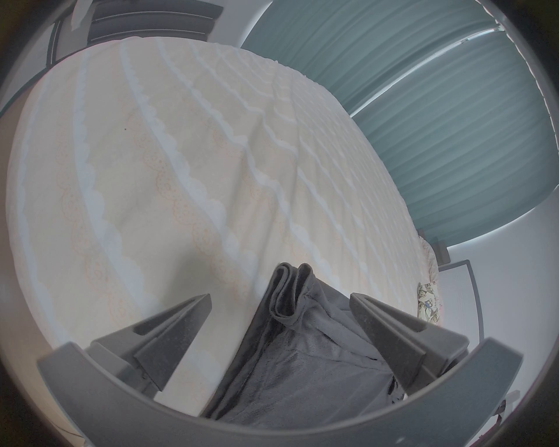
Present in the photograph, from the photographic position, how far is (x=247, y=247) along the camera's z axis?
0.13 meters

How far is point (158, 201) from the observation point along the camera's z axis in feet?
0.32

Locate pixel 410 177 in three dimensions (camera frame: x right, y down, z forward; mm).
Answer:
(1294, -456, 1155)

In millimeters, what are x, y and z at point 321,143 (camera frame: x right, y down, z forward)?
(99, -186, 321)

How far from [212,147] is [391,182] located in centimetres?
112.8

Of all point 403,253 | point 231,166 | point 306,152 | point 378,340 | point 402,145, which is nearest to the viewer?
point 378,340

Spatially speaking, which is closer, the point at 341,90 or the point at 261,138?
the point at 261,138

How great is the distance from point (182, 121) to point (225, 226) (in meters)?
0.13

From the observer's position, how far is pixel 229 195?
133 millimetres

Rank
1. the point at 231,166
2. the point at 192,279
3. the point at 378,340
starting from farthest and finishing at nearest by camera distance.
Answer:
1. the point at 231,166
2. the point at 192,279
3. the point at 378,340

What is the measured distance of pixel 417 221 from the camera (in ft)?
4.38

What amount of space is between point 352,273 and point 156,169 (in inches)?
10.92

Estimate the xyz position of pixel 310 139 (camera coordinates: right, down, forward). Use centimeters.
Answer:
(6.8, -17.8, 29.4)

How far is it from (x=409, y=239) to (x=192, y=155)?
969 millimetres

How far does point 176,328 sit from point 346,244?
242 mm

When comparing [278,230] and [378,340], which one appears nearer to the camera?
[378,340]

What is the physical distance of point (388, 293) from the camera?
28.8cm

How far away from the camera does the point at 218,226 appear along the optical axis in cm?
12.0

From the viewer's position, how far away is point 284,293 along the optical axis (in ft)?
0.41

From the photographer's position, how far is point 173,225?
3.93 inches

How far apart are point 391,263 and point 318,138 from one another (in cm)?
37.8

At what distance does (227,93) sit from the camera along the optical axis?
19.5 centimetres

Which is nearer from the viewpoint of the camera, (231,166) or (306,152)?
(231,166)
